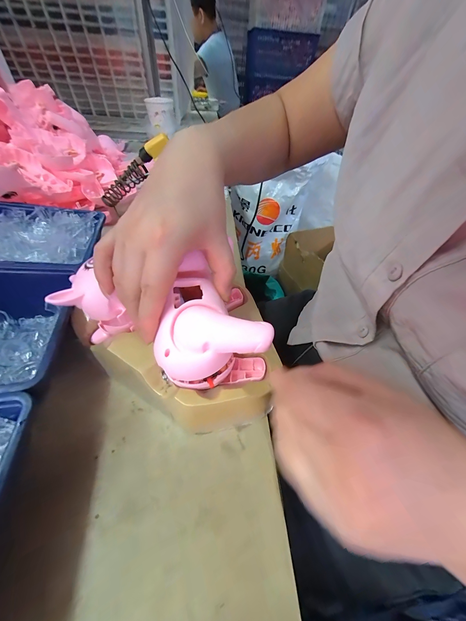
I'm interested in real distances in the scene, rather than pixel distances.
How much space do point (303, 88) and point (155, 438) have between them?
0.388 m

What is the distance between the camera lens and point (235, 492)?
6.83 inches

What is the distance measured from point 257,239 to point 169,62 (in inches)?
37.49

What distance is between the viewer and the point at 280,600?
0.136 meters

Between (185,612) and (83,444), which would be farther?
(83,444)

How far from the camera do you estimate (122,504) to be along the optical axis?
0.538 feet

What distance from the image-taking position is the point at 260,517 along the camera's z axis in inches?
6.41

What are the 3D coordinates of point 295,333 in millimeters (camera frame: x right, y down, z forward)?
(84, 31, 312)

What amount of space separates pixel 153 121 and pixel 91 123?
77.6 centimetres

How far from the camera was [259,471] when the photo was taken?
0.603ft

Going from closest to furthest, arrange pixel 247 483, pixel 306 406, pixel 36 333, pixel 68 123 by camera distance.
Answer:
1. pixel 306 406
2. pixel 247 483
3. pixel 36 333
4. pixel 68 123

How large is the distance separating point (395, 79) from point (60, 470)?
38.9cm

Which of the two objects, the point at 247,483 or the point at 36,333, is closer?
the point at 247,483

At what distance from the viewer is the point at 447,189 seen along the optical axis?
0.133m

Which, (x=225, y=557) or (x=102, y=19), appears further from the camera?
(x=102, y=19)

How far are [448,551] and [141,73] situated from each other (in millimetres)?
1574

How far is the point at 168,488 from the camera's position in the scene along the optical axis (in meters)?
0.173

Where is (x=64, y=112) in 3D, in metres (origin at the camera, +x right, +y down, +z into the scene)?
(-0.364, -0.427, 0.498)

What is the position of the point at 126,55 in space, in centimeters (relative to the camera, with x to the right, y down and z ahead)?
(-47.3, -113.4, 102.8)

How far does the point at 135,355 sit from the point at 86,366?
79 mm

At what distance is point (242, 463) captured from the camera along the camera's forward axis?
0.612 feet

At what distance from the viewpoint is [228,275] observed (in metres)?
0.181

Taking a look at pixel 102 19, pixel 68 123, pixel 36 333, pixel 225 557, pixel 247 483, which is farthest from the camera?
pixel 102 19
